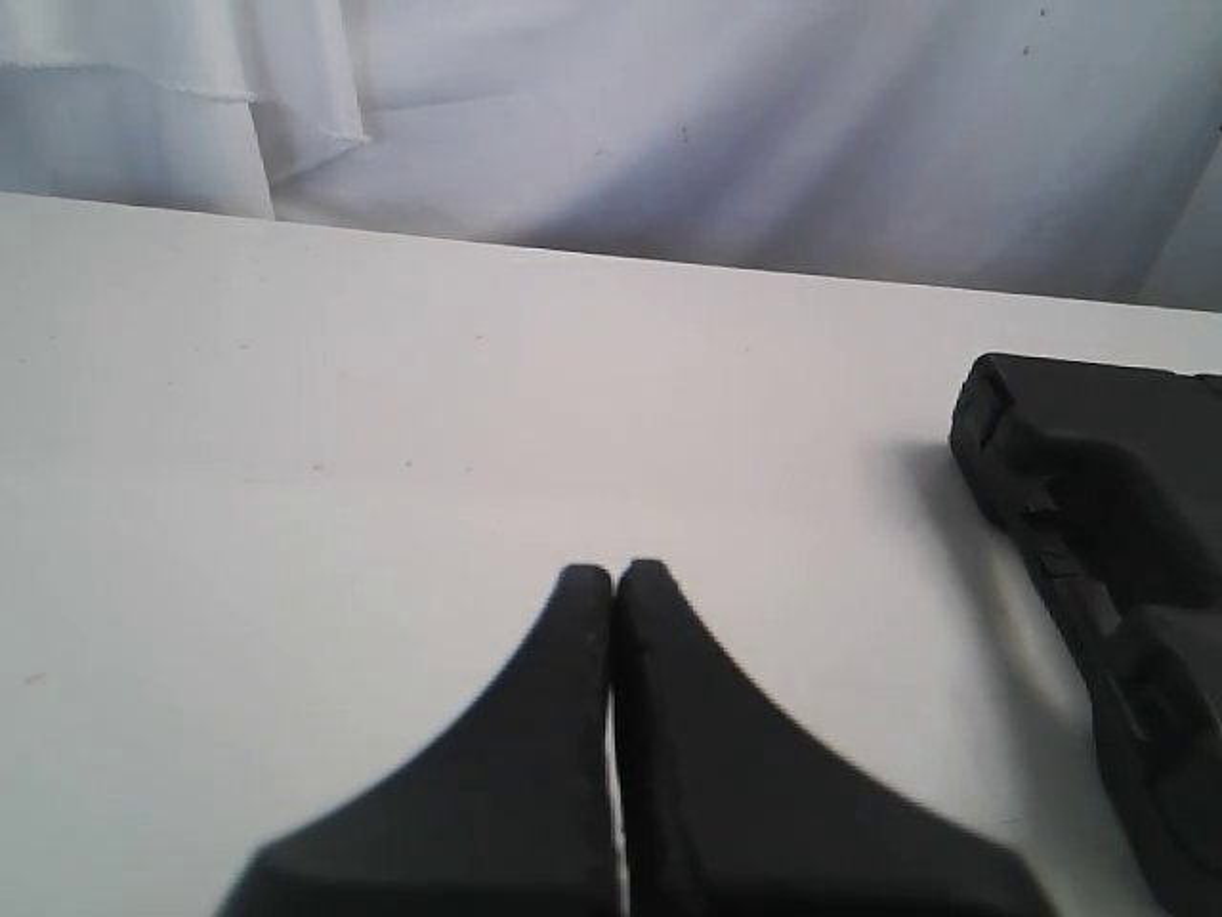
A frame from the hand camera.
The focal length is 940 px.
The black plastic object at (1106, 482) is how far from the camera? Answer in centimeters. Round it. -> 40
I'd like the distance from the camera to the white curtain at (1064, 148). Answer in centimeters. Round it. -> 86
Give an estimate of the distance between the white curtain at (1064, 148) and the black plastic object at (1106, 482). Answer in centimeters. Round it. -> 57
